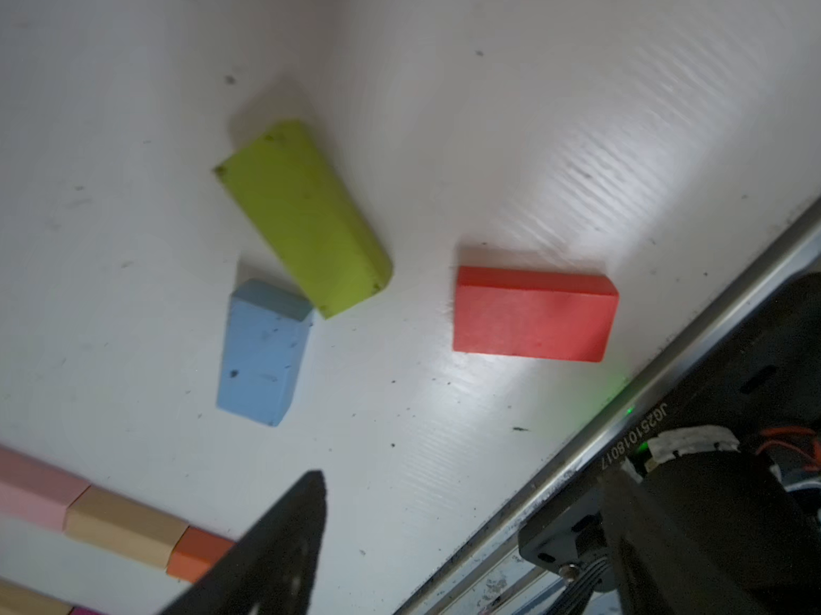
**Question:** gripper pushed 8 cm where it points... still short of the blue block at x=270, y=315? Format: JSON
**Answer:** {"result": false}

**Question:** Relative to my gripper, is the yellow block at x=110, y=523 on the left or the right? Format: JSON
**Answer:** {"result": "left"}

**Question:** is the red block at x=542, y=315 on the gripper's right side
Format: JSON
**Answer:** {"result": true}

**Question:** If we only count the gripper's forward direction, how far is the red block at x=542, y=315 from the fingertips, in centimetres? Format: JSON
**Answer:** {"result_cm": 5.9}

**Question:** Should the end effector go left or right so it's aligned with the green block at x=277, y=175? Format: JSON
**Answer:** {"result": "left"}

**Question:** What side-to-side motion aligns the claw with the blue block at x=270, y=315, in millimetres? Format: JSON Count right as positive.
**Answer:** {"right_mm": -77}

